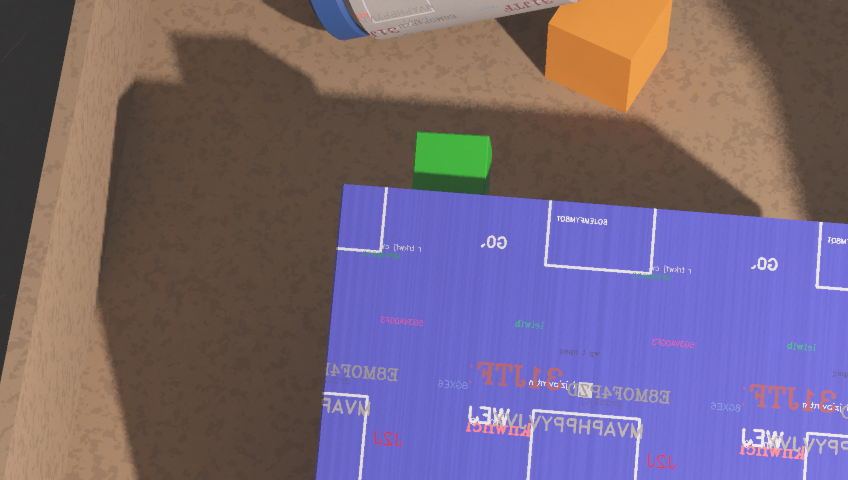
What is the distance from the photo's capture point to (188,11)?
1301 mm

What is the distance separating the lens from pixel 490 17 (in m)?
1.25

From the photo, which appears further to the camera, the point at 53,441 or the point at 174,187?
the point at 174,187

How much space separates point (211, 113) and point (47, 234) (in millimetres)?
187

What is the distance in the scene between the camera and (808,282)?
3.597ft

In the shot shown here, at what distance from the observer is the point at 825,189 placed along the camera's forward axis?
49.23 inches

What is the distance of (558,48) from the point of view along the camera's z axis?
1.26 metres

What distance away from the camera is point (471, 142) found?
3.734 ft

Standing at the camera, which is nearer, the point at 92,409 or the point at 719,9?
the point at 92,409

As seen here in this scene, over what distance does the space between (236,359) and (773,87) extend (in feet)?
0.88

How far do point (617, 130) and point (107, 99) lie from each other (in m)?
0.22

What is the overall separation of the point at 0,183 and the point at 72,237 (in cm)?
11.8

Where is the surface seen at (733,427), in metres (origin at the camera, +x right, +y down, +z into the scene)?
(0.116, 0.070, 1.088)

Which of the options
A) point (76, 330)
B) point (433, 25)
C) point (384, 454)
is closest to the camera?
point (384, 454)

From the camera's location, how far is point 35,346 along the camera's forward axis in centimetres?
108.6

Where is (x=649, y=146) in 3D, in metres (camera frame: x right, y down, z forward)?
(0.098, -0.041, 1.262)

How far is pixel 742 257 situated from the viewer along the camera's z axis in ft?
3.60
